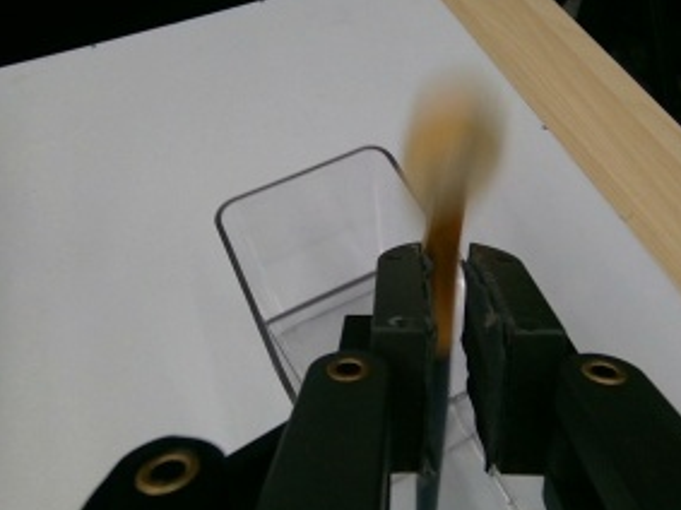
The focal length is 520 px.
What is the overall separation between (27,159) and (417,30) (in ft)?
0.877

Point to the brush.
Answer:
(448,200)

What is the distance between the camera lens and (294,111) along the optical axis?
0.337 meters

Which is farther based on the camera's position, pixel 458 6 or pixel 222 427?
pixel 458 6

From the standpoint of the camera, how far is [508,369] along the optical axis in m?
0.072

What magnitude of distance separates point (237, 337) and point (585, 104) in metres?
0.284

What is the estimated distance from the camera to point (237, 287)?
274 mm

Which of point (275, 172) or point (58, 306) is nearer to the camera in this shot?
point (58, 306)

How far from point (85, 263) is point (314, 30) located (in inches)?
8.70

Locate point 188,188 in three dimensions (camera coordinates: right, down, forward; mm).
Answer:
(-87, -38, 312)

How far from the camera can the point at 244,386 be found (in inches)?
9.70

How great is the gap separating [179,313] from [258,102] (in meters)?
0.151

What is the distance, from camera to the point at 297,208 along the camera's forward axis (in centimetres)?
17.8

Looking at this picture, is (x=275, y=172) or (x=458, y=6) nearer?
(x=275, y=172)

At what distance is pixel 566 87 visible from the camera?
36.3cm

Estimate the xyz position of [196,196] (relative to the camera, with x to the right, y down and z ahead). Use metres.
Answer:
(-0.082, -0.034, 0.309)

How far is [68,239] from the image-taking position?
301 millimetres

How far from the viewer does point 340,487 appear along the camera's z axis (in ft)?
0.169
